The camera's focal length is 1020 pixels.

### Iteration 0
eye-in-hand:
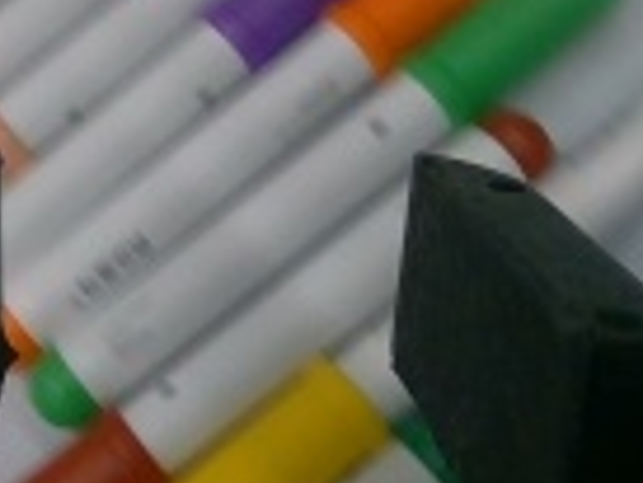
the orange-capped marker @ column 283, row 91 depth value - 19.3 centimeters.

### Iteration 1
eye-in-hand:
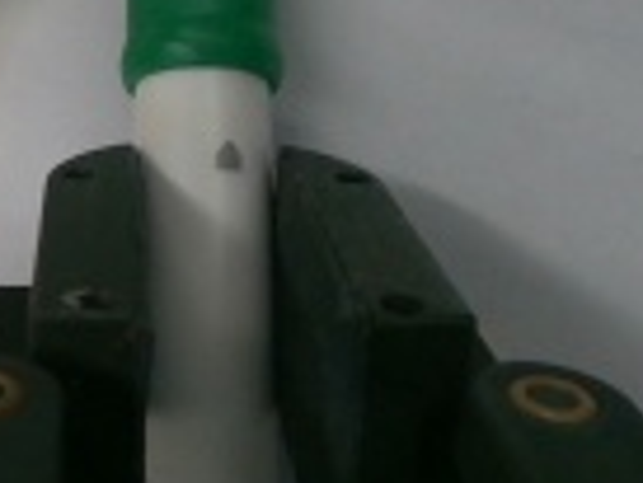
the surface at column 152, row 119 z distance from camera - 9.2 centimeters.
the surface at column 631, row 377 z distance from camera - 12.1 centimeters.
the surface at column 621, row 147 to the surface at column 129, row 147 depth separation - 3.0 centimeters.
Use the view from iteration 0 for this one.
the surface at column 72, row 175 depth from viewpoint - 18.9 centimeters.
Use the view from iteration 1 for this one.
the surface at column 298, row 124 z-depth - 12.3 centimeters.
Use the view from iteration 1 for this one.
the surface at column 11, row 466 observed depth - 5.9 centimeters.
